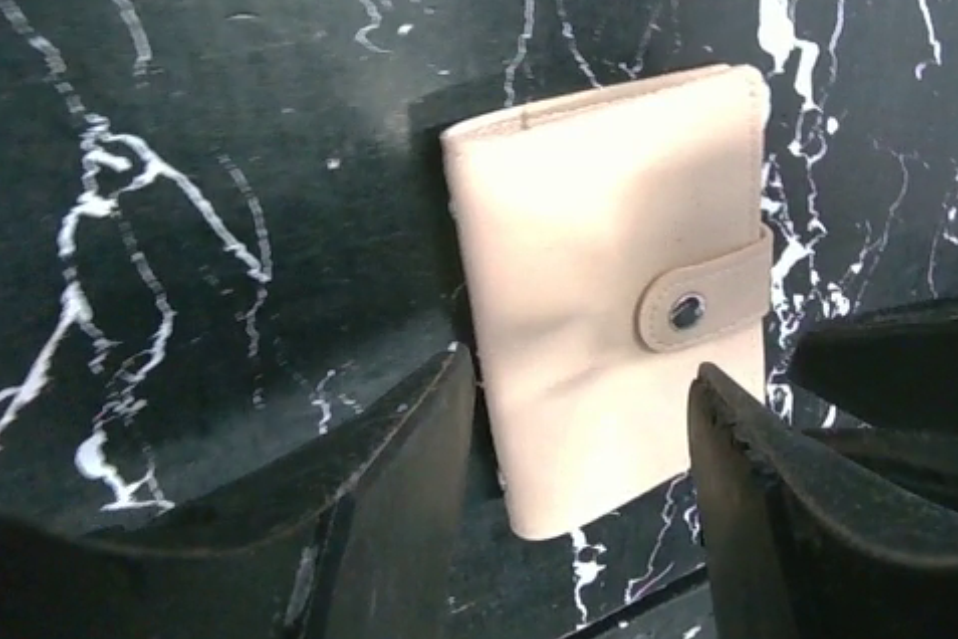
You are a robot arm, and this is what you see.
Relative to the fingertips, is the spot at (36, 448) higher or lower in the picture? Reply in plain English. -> In the picture, the spot at (36, 448) appears lower than the fingertips.
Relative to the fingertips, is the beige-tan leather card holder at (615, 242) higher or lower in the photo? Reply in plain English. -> In the photo, the beige-tan leather card holder at (615, 242) appears higher than the fingertips.
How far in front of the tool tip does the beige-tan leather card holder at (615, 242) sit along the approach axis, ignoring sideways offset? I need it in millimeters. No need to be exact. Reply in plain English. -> Approximately 33 millimeters.
